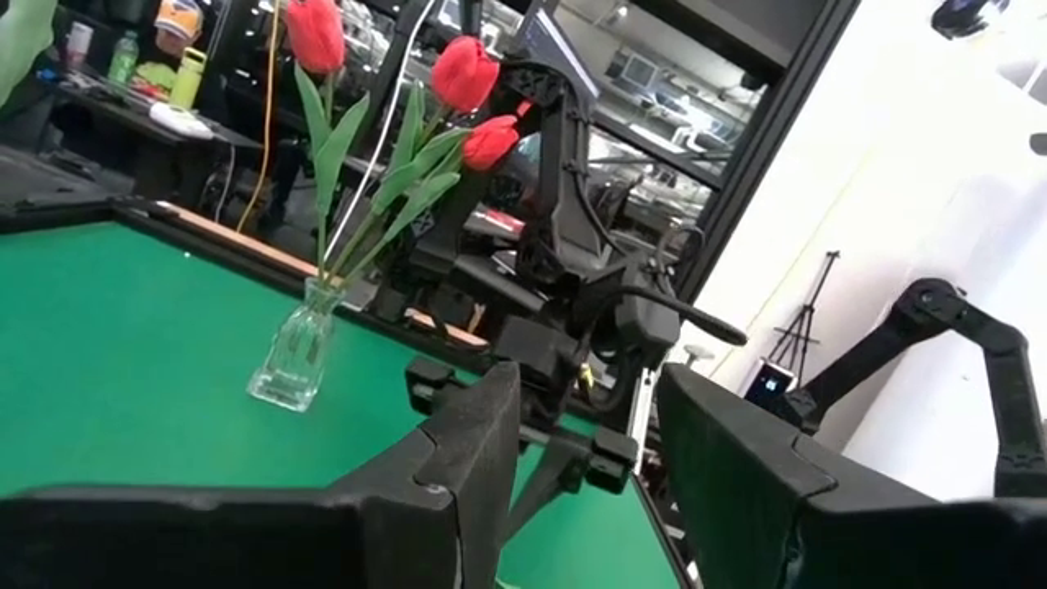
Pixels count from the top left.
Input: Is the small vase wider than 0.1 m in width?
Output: no
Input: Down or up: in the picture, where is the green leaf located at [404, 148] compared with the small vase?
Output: up
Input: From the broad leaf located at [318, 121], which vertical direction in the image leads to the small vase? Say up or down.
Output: down
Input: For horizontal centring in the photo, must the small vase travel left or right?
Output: right
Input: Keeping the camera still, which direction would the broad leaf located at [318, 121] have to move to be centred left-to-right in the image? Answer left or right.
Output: right
